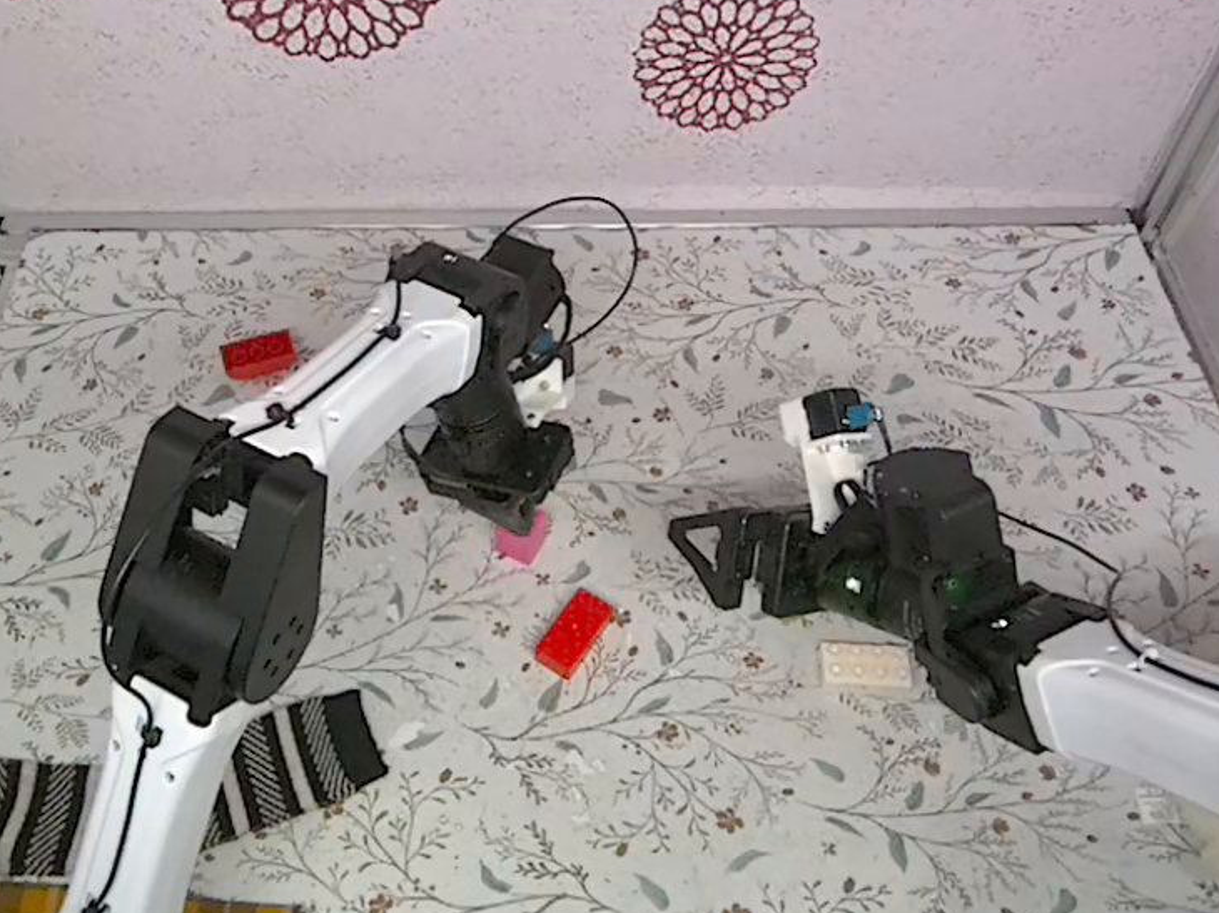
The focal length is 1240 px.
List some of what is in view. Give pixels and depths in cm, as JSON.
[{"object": "red flat lego brick", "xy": [585, 621], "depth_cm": 94.6}, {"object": "cream lego plate", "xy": [837, 663], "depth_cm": 92.4}]
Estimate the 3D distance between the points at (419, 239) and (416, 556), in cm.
35.7
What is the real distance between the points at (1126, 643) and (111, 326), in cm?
88.6
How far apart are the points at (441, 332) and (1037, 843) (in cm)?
55.5
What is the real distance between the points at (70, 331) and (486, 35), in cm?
47.3
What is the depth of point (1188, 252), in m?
1.26
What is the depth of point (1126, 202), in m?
1.28
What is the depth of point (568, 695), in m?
0.93
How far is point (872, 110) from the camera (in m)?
1.20
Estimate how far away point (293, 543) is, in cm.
57.8
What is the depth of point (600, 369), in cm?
113.1
